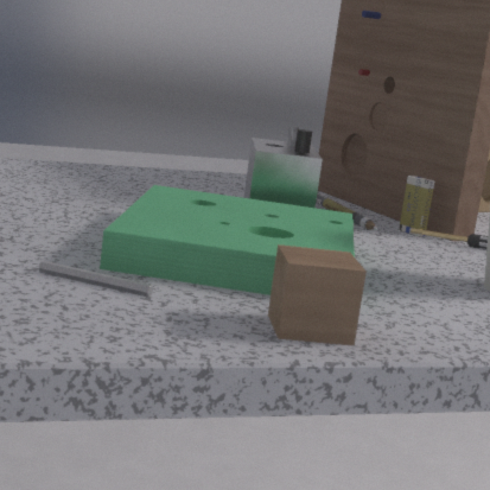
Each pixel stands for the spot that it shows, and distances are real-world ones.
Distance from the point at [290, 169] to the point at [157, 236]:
23.0 cm
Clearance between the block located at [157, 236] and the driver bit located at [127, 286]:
3.0 cm
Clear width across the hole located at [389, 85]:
1.6 cm
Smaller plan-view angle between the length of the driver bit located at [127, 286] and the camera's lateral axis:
19°
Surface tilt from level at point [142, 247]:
90°
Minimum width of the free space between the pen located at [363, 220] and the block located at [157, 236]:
6.7 cm
